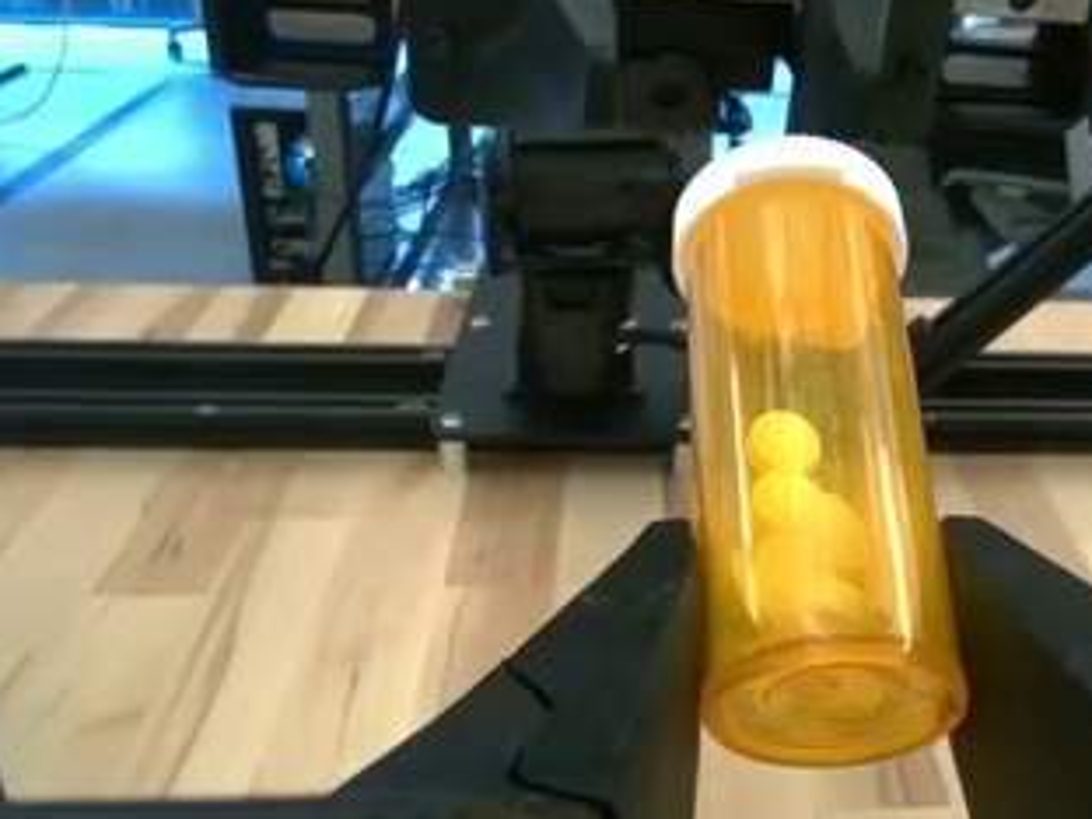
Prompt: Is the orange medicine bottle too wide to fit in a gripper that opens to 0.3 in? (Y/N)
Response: Y

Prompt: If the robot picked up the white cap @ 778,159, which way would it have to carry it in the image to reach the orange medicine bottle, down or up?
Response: down

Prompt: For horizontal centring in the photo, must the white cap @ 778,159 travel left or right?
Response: left

